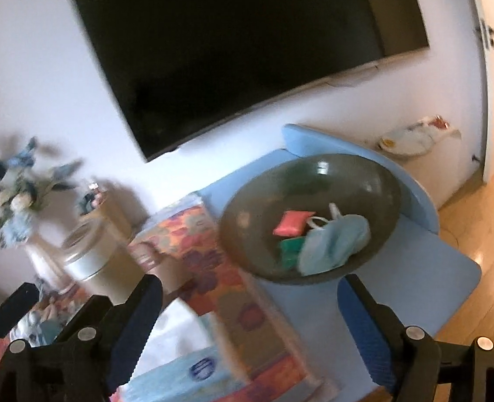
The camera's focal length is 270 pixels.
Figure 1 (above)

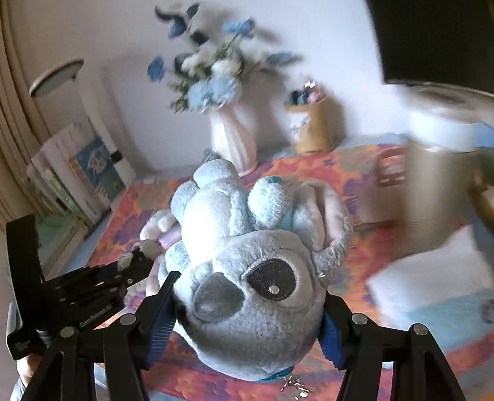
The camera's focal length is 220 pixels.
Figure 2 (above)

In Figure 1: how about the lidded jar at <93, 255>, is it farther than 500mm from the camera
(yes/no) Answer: No
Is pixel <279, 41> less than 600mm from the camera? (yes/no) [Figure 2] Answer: Yes
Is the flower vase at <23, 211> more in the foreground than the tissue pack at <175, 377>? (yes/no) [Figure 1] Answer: No
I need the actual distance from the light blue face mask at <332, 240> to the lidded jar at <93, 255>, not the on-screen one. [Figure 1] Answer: About 284mm
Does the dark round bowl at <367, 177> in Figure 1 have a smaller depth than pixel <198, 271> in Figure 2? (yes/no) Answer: No
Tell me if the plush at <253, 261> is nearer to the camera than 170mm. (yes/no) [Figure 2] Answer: Yes
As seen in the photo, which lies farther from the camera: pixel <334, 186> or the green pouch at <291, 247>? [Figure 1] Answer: Pixel <334, 186>
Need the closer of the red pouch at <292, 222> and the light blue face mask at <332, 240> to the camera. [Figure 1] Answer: The light blue face mask
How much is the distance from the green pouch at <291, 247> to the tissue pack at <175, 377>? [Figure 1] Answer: About 234mm
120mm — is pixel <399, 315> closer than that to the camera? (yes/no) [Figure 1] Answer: No
